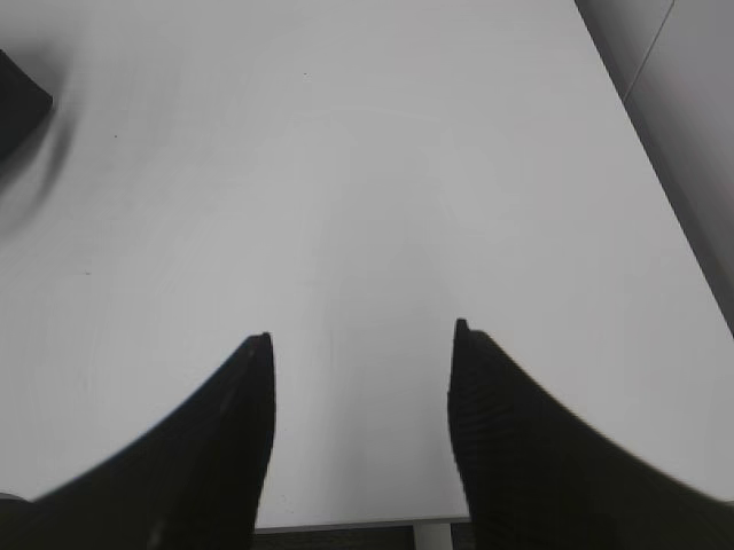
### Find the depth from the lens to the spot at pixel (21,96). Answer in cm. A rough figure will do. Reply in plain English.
From the lens, the spot at pixel (21,96) is about 45 cm away.

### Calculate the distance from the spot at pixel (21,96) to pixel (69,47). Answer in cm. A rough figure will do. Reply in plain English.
The spot at pixel (21,96) and pixel (69,47) are 10 cm apart.

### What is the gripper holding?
The gripper isn't holding anything; there is only an empty gap between its fingers.

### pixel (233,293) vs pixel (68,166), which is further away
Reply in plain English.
Of pixel (233,293) and pixel (68,166), the more distant from the viewpoint is pixel (68,166).

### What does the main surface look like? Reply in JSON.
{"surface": "flat and smooth", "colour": "pale grey or white"}

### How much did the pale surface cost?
I can't tell its cost from the photo.

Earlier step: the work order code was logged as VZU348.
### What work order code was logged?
It was VZU348.

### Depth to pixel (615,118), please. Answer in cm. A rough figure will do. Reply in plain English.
The distance between the lens and pixel (615,118) is 49 cm.

